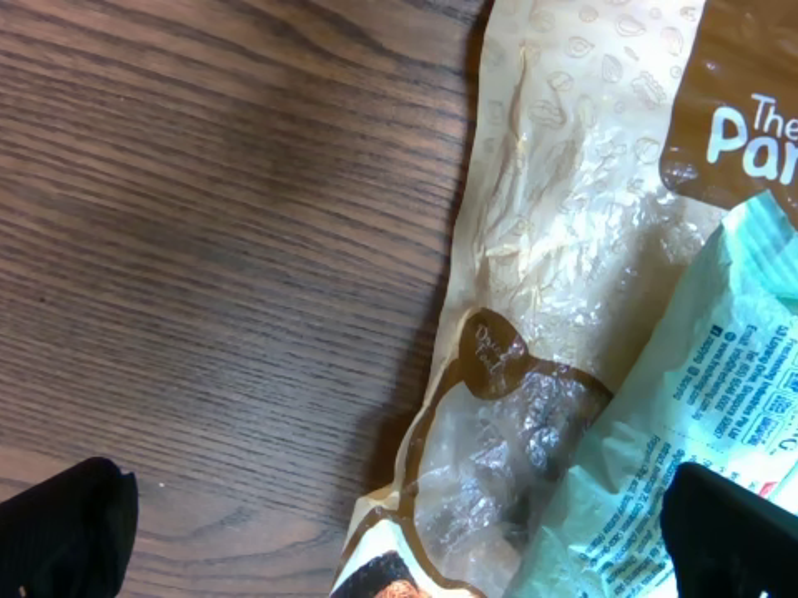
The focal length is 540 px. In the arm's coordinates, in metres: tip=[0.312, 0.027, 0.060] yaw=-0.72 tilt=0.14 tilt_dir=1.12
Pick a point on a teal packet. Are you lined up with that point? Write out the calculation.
Teal packet: at (778, 351)
Spot straight below the gripper: (390, 338)
Gap right in the picture ≈ 0.068 m
Gap up in the picture ≈ 0.025 m (measured parallel to the ground, though from here the point appears below the landing spot)
Picture right, in the arm's axes = (cos(yaw), sin(yaw)) = (cos(-0.72), sin(-0.72)) = (0.752, -0.659)
Picture up, in the arm's axes = (-sin(yaw), cos(yaw)) = (0.659, 0.752)
Move = gap right × picture right + gap up × picture up = 0.068 × (0.752, -0.659) + 0.025 × (0.659, 0.752) = (0.068, -0.026) m
New position = tip + move = (0.312, 0.027) + (0.068, -0.026) = (0.380, 0.001) m
Length of the move = √(0.068² + (-0.026)²) = 0.073 m
Lined up (within 0.02 m)? 0.073 ≥ 0.02, so no
